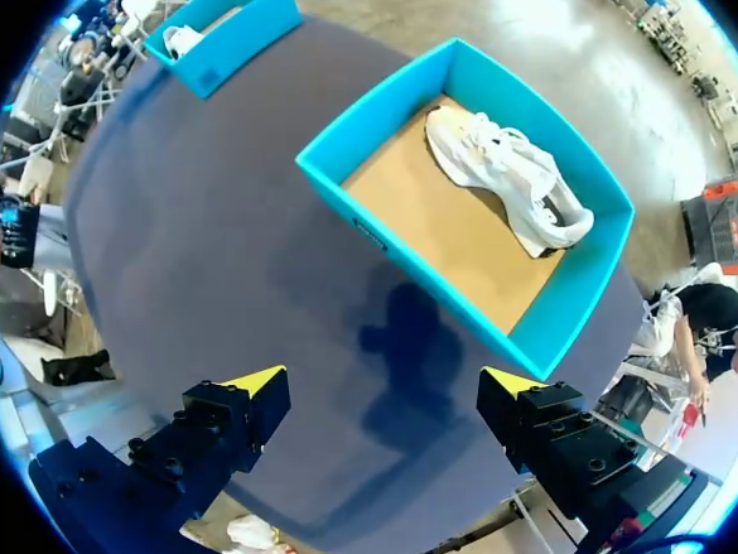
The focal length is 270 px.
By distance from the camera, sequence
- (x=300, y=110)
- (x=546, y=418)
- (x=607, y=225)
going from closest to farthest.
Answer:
(x=546, y=418), (x=607, y=225), (x=300, y=110)

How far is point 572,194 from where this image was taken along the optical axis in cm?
28.5

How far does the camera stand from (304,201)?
39.5 cm

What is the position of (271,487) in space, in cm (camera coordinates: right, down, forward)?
(-20.7, 42.9, 38.9)

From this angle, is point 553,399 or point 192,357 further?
point 192,357

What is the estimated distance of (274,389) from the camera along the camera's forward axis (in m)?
0.102

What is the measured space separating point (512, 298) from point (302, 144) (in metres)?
0.427

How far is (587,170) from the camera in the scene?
0.273m

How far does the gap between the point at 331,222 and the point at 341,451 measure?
15.01 inches

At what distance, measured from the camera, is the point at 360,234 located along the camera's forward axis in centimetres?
39.0

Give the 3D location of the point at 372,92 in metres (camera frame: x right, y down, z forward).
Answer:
(0.001, -0.211, 0.252)

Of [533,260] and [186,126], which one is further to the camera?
[186,126]

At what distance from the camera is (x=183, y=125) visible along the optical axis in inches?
16.18

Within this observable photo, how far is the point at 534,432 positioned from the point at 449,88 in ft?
1.608

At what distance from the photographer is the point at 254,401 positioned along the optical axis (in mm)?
83

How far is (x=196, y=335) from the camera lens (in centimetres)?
40.0

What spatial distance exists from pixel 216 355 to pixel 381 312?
0.986 ft

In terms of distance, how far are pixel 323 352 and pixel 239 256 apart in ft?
0.676

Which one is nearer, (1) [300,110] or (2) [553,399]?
(2) [553,399]

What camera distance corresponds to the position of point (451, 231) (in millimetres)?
381

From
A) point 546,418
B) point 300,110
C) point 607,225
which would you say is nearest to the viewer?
point 546,418

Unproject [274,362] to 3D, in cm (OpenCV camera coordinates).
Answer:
(-15.3, 13.7, 39.3)

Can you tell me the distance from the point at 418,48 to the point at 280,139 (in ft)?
1.141
